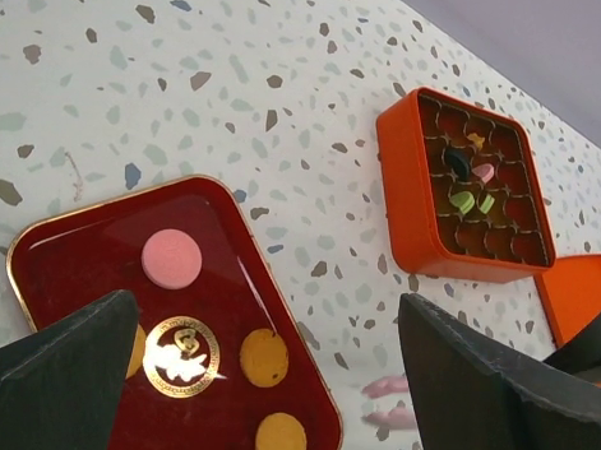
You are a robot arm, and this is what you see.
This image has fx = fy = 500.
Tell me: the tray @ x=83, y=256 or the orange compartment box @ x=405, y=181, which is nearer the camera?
The tray.

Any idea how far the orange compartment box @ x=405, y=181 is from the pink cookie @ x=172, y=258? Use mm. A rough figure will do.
241 mm.

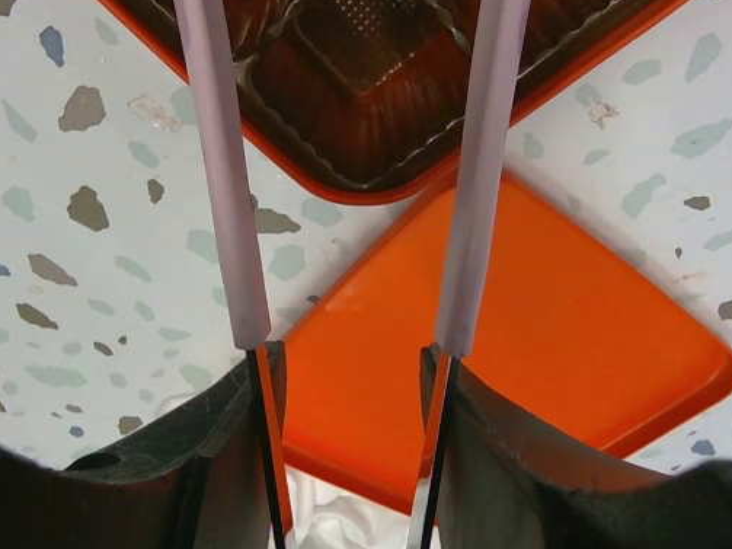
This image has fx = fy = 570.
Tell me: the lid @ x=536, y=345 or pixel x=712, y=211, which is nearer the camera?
Pixel x=712, y=211.

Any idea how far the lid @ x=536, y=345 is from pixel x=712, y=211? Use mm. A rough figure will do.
89 mm.

